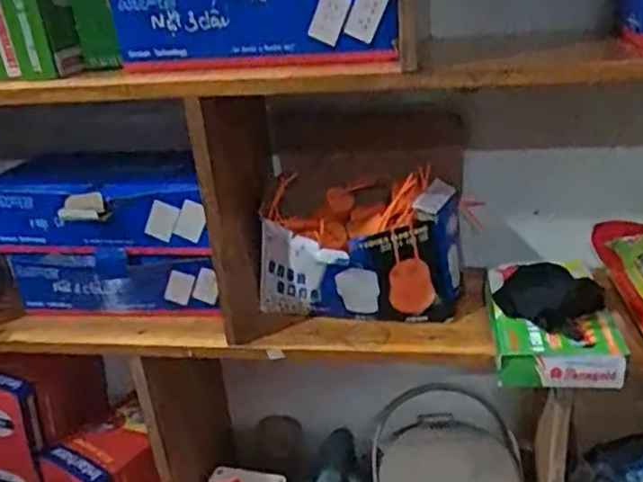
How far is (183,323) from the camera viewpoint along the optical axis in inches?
33.52

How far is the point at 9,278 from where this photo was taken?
897 mm

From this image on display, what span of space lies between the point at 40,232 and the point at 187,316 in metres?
0.211

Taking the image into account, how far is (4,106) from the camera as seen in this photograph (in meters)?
0.785

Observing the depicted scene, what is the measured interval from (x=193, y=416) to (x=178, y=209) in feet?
1.674

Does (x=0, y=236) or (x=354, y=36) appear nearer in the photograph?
(x=354, y=36)

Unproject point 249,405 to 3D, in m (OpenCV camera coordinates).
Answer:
(-0.119, 0.272, 1.103)

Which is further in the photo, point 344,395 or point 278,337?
point 344,395

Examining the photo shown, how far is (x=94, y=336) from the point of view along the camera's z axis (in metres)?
0.842

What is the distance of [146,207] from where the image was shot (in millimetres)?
780

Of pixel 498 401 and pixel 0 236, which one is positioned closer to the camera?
pixel 0 236

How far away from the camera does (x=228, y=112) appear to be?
73.1 cm

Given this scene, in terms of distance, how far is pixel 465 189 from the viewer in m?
0.803

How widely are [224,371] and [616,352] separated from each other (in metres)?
0.663

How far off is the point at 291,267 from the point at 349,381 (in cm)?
34.2

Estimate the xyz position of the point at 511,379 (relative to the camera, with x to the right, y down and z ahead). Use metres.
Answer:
(0.184, 0.134, 0.632)

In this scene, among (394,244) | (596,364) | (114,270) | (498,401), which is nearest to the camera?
(596,364)

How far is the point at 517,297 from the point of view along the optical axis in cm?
66.5

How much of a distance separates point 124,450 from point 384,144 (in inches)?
22.20

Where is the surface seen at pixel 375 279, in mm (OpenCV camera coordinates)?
(61, 43, 741)

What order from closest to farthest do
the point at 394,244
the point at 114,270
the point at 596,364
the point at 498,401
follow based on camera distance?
the point at 596,364, the point at 394,244, the point at 114,270, the point at 498,401

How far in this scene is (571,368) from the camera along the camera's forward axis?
617mm

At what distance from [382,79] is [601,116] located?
31.4 cm
